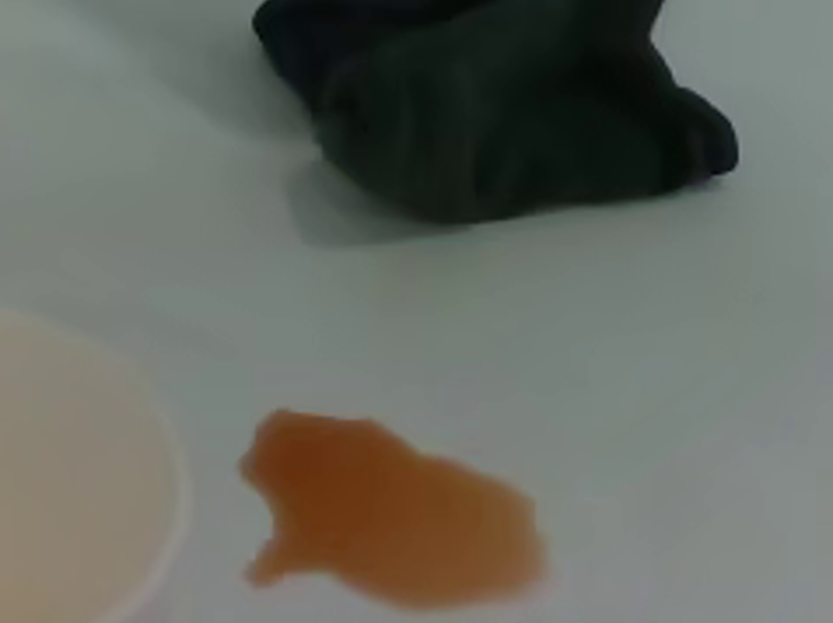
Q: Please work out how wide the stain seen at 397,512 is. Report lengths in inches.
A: 2.0in
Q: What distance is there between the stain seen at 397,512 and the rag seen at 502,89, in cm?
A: 12.3cm
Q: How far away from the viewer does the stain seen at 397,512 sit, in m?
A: 0.390m
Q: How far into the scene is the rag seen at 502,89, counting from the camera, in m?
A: 0.482m
